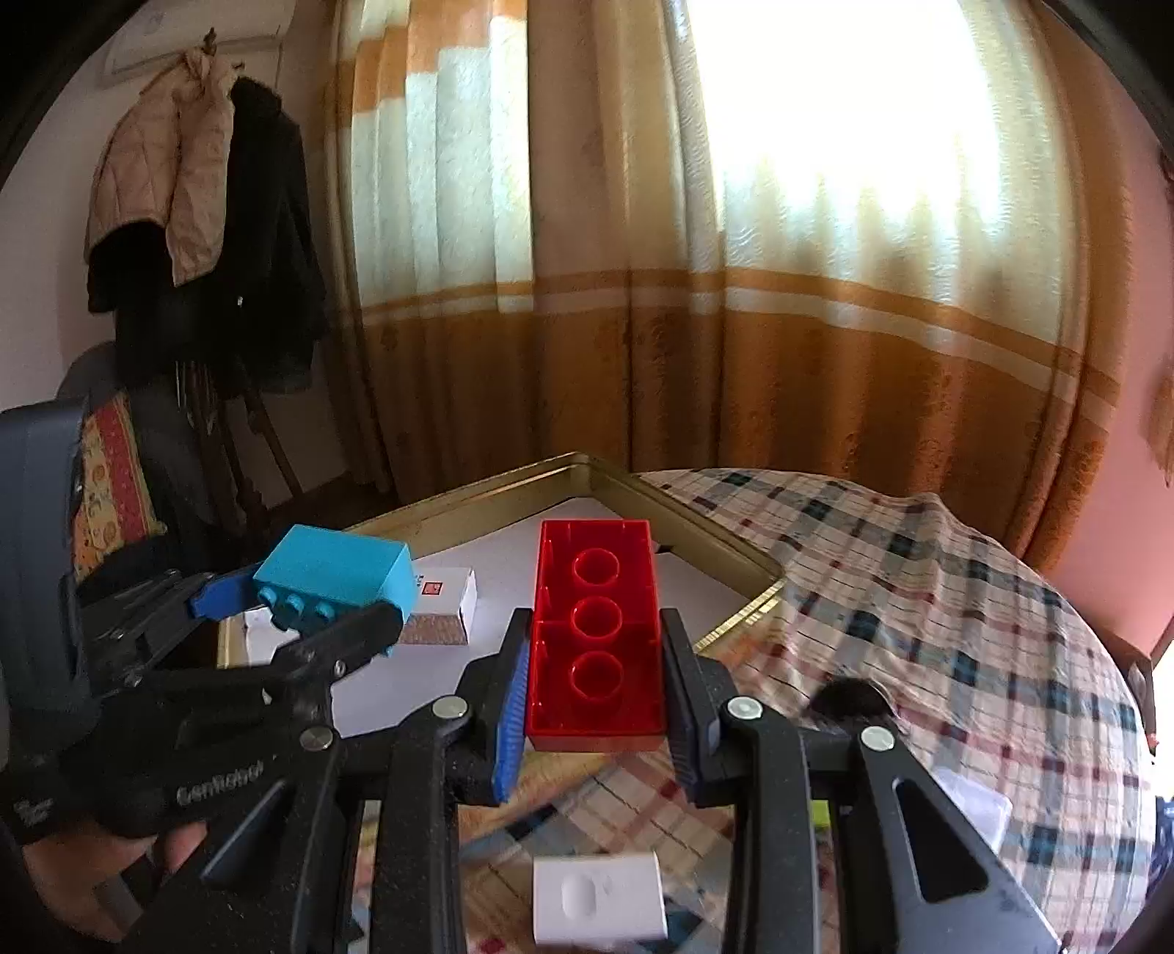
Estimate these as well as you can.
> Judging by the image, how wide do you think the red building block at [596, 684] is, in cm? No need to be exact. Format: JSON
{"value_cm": 3}
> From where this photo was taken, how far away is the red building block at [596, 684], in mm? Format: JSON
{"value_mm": 102}
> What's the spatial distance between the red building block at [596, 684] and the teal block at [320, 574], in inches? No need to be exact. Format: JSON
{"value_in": 5}
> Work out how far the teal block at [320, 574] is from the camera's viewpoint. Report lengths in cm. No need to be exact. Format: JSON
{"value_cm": 15}
